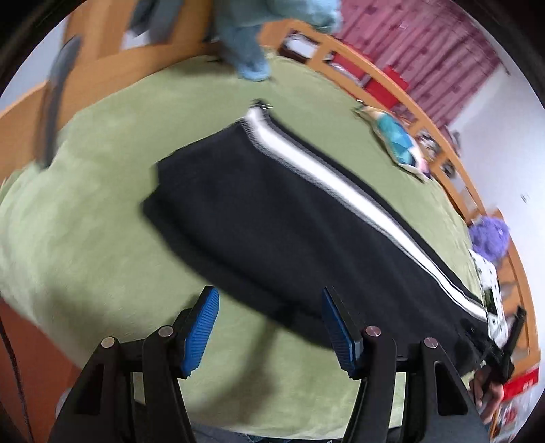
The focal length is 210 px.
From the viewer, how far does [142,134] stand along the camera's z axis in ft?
0.538

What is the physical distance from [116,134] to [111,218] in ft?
0.332

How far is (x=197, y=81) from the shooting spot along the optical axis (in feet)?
0.915

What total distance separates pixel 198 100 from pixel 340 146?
0.291 meters

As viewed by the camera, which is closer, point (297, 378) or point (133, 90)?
point (297, 378)

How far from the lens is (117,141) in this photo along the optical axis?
14.3 centimetres

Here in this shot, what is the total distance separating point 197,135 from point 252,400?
0.249 metres

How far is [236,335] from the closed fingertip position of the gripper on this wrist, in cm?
3.5

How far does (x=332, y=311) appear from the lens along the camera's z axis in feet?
0.303

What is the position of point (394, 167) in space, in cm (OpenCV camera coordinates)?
(40.6, -22.5, 56.5)

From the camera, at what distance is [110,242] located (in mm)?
107

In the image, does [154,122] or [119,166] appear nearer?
[119,166]

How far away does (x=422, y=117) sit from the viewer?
0.762 m

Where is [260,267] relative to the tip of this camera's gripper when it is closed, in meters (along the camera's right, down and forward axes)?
(-0.006, -0.014, 0.016)

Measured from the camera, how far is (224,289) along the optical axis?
13.6 centimetres

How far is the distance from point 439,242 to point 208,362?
661 millimetres

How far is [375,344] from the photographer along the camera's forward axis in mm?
64

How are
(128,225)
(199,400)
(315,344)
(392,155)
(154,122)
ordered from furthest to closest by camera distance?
1. (392,155)
2. (154,122)
3. (315,344)
4. (128,225)
5. (199,400)

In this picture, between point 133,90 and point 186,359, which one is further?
point 133,90

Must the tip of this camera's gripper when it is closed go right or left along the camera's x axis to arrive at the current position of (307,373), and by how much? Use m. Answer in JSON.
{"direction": "right", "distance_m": 0.029}

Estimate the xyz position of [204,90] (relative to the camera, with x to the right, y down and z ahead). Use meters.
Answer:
(-0.106, -0.242, 0.272)

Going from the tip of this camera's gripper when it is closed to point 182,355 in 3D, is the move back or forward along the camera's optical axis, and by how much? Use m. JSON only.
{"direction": "back", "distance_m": 0.068}

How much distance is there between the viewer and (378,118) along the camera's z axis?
2.087 ft

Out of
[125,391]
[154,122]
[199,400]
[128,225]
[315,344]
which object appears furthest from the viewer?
[154,122]

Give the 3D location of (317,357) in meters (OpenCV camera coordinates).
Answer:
(0.038, 0.093, 0.141)

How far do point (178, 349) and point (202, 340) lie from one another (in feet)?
0.063

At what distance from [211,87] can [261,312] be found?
361mm
